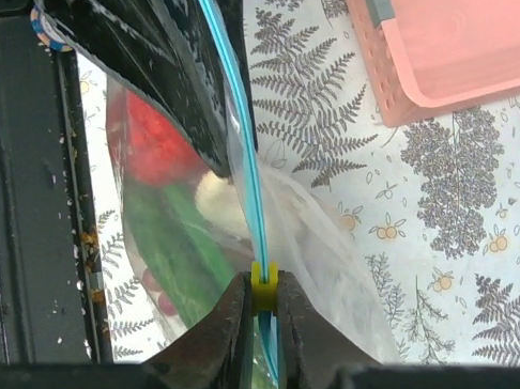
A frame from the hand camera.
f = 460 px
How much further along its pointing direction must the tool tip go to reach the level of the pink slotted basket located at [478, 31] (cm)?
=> 30.2 centimeters
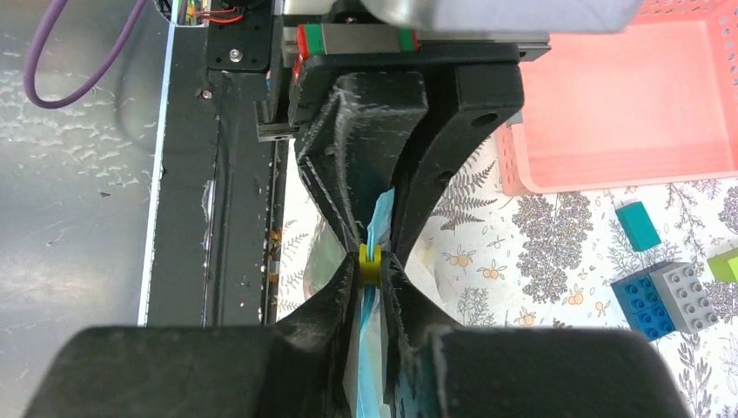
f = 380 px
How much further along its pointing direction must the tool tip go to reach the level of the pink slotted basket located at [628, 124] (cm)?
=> 27.1 centimeters
